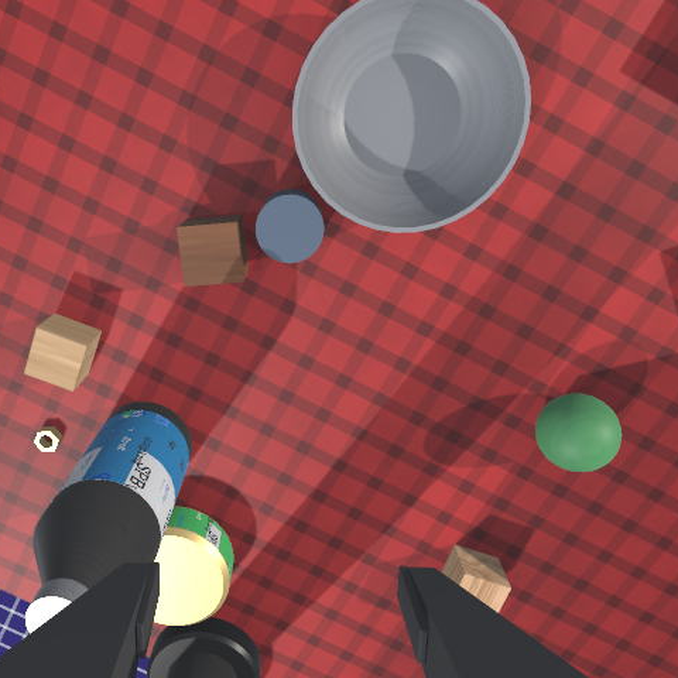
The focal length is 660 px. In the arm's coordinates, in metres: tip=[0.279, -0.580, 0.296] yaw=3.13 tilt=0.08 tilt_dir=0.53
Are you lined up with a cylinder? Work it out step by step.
Cylinder: at (290, 226)
Where the gripper would land: (296, 298)
Error right in the image ≈ -0.005 m
Error up in the image ≈ 0.053 m
Image right, in the arm's axes = (cos(yaw), sin(yaw)) = (cos(3.13), sin(3.13)) = (-1.000, 0.012)
Image up, in the arm's axes = (-sin(yaw), cos(yaw)) = (-0.012, -1.000)
Move = error right · image right + error up · image up = -0.005 · (-1.000, 0.012) + 0.053 · (-0.012, -1.000) = (0.004, -0.053) m
New position = tip + move = (0.279, -0.580) + (0.004, -0.053) = (0.283, -0.633) m
Length of the move = √(0.004² + (-0.053)²) = 0.053 m
Lined up (within 0.02 m)? 0.053 ≥ 0.02, so no
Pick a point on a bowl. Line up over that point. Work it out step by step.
Bowl: at (411, 112)
Where the gripper would land: (296, 298)
Error right in the image ≈ 0.066 m
Error up in the image ≈ 0.118 m
Image right, in the arm's axes = (cos(yaw), sin(yaw)) = (cos(3.13), sin(3.13)) = (-1.000, 0.012)
Image up, in the arm's axes = (-sin(yaw), cos(yaw)) = (-0.012, -1.000)
Move = error right · image right + error up · image up = 0.066 · (-1.000, 0.012) + 0.118 · (-0.012, -1.000) = (-0.067, -0.117) m
New position = tip + move = (0.279, -0.580) + (-0.067, -0.117) = (0.212, -0.697) m
Length of the move = √((-0.067)² + (-0.117)²) = 0.135 m
Lined up already (within 0.02 m)? 0.135 ≥ 0.02, so no
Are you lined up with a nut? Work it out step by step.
Nut: at (44, 444)
Where the gripper would land: (296, 298)
Error right in the image ≈ -0.181 m
Error up in the image ≈ -0.113 m
Image right, in the arm's axes = (cos(yaw), sin(yaw)) = (cos(3.13), sin(3.13)) = (-1.000, 0.012)
Image up, in the arm's axes = (-sin(yaw), cos(yaw)) = (-0.012, -1.000)
Move = error right · image right + error up · image up = -0.181 · (-1.000, 0.012) + (-0.113) · (-0.012, -1.000) = (0.182, 0.111) m
New position = tip + move = (0.279, -0.580) + (0.182, 0.111) = (0.461, -0.469) m
Length of the move = √(0.182² + 0.111²) = 0.213 m
Lined up (within 0.02 m)? 0.213 ≥ 0.02, so no
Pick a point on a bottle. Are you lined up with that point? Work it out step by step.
Bottle: at (110, 506)
Where the gripper would land: (296, 298)
Error right in the image ≈ -0.094 m
Error up in the image ≈ -0.082 m
Image right, in the arm's axes = (cos(yaw), sin(yaw)) = (cos(3.13), sin(3.13)) = (-1.000, 0.012)
Image up, in the arm's axes = (-sin(yaw), cos(yaw)) = (-0.012, -1.000)
Move = error right · image right + error up · image up = -0.094 · (-1.000, 0.012) + (-0.082) · (-0.012, -1.000) = (0.095, 0.081) m
New position = tip + move = (0.279, -0.580) + (0.095, 0.081) = (0.374, -0.499) m
Length of the move = √(0.095² + 0.081²) = 0.125 m
Lined up (within 0.02 m)? 0.125 ≥ 0.02, so no
